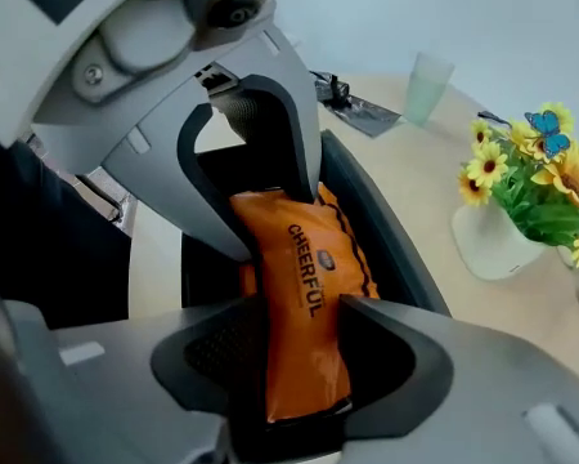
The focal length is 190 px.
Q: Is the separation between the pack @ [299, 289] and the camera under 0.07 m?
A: no
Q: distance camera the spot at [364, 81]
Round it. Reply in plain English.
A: Maybe 0.42 m.
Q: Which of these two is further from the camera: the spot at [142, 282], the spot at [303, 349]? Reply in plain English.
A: The spot at [142, 282] is more distant.
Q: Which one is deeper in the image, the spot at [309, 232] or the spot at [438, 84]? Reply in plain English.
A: My answer is the spot at [438, 84].
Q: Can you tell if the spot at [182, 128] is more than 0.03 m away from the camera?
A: yes
